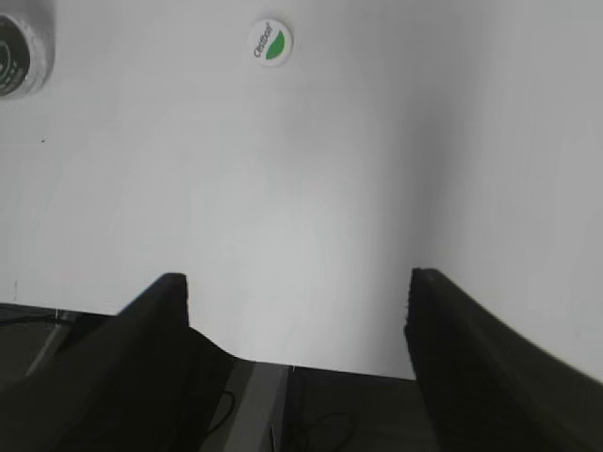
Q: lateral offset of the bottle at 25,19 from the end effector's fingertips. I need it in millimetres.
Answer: 181 mm to the left, more or less.
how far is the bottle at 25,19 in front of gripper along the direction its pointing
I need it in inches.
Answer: 9.7 in.
